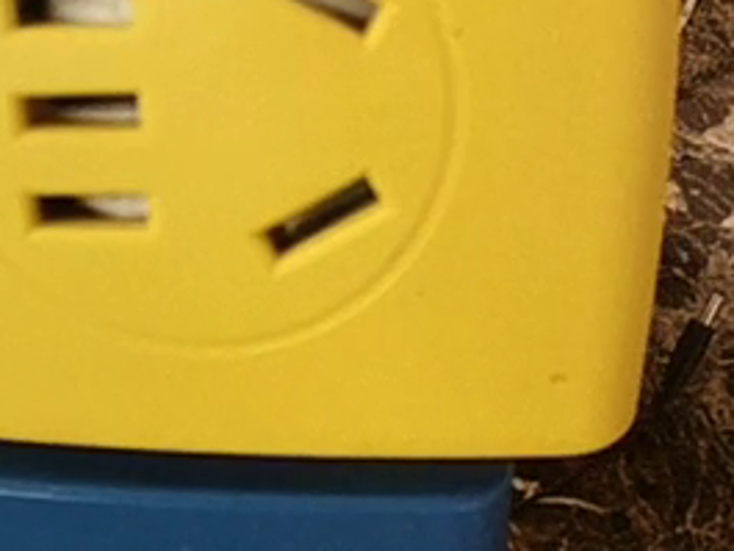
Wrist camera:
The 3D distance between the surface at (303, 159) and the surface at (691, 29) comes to 27.6 cm.
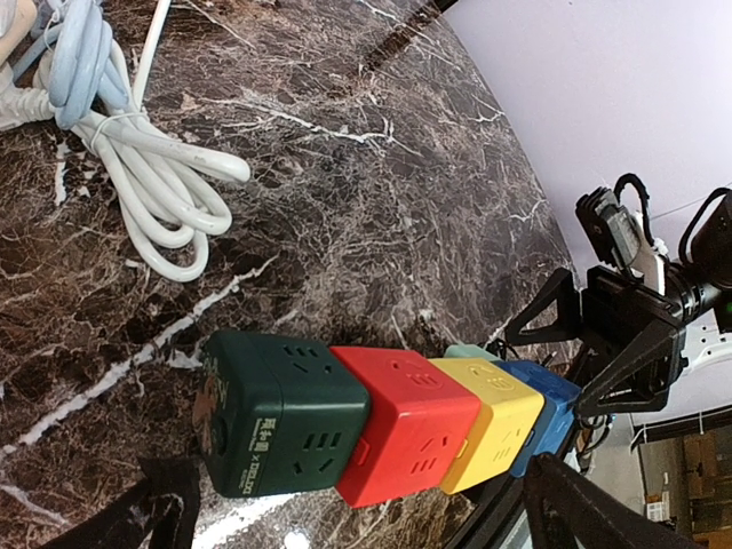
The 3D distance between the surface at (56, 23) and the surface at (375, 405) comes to 23.8 cm.
